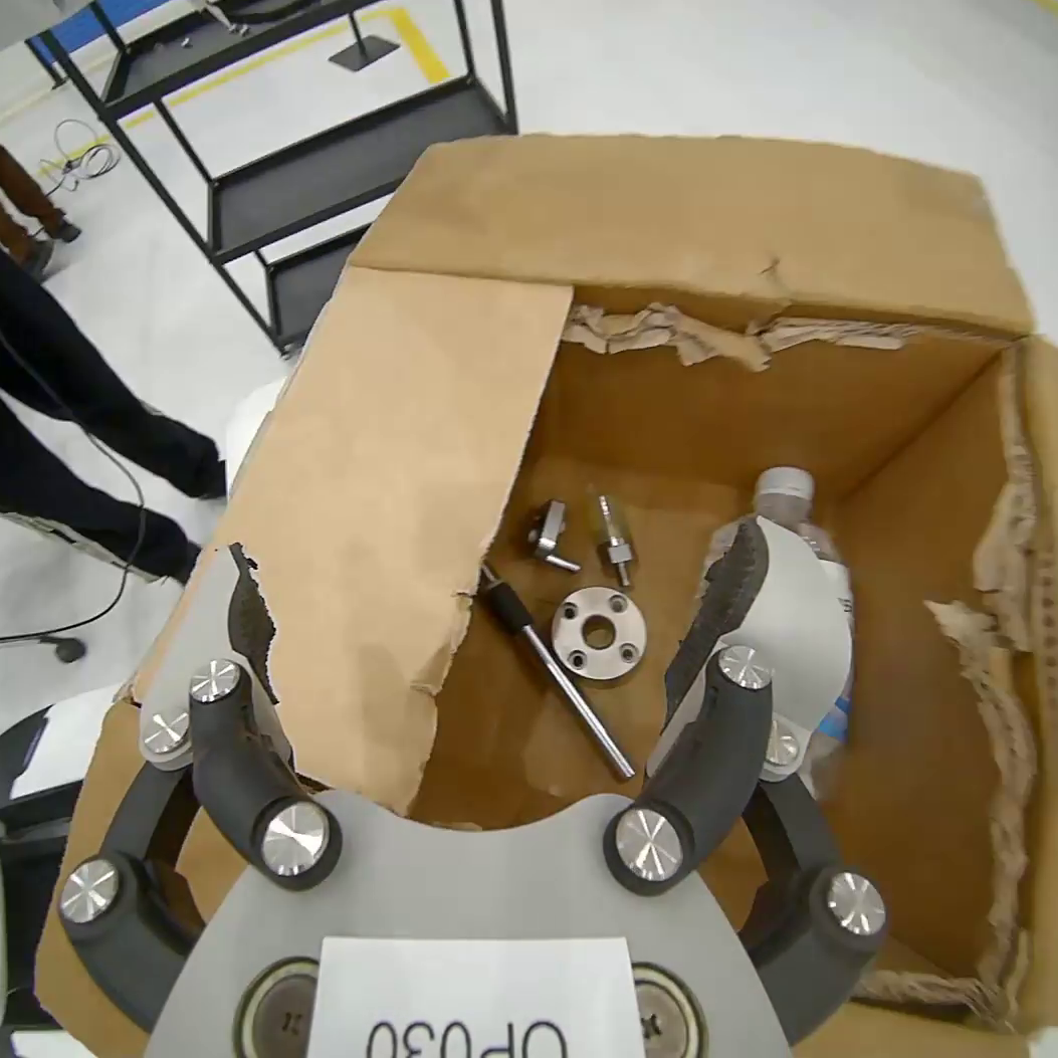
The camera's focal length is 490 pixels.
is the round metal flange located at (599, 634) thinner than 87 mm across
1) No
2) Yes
2) Yes

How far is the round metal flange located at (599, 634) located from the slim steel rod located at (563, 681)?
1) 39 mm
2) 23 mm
1) 39 mm

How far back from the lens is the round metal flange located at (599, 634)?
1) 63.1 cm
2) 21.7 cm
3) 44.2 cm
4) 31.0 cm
4) 31.0 cm

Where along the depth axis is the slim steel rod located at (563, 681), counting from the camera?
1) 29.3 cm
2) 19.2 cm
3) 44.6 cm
1) 29.3 cm

